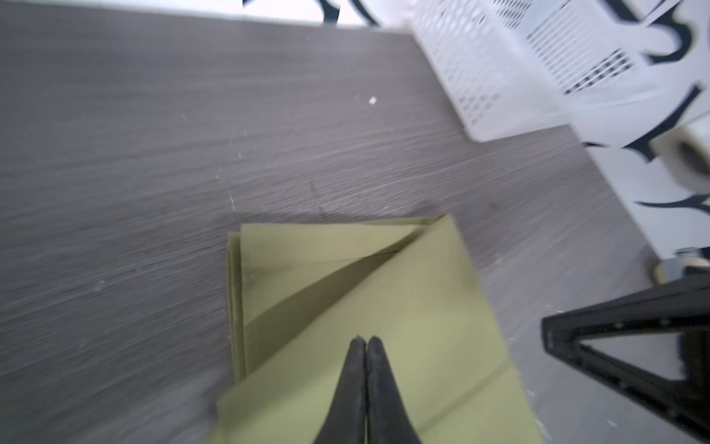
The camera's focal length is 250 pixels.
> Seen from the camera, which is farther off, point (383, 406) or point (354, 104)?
point (354, 104)
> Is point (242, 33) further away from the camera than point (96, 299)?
yes
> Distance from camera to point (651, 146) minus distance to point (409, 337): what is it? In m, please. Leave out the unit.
0.233
